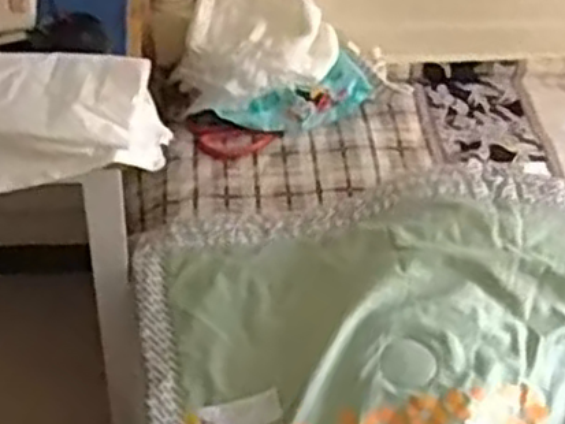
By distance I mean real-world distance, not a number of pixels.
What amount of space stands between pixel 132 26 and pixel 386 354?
0.476 meters

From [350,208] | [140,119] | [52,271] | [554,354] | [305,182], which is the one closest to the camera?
[140,119]

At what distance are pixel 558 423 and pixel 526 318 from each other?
12.0cm

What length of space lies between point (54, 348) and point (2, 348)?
0.096 metres

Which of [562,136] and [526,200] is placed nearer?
[526,200]

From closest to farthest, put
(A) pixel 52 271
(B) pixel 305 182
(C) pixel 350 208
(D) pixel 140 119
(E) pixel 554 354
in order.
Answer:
(D) pixel 140 119
(E) pixel 554 354
(C) pixel 350 208
(B) pixel 305 182
(A) pixel 52 271

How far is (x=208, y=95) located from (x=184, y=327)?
34.0 cm

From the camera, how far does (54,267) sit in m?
1.698

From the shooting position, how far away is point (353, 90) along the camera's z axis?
4.031 ft

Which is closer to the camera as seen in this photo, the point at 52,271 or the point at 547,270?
the point at 547,270

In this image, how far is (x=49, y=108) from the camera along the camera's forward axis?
33.47 inches

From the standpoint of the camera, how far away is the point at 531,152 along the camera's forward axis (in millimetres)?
1251

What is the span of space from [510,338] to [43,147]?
50.4 centimetres

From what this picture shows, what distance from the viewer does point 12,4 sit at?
1002 mm

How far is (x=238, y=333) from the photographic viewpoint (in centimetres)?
95.1

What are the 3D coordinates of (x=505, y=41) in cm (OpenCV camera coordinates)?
(32.9, -25.1, 136.7)

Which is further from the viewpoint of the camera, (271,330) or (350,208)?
(350,208)

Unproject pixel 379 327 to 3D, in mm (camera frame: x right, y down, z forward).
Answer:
(98, 116, 919)

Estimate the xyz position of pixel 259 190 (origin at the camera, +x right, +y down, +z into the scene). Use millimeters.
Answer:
(-30, -27, 1152)

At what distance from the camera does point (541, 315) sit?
0.976 m

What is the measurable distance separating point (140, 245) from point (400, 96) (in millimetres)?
462

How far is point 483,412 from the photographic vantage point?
86.1cm

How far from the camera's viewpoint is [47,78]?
0.878 m
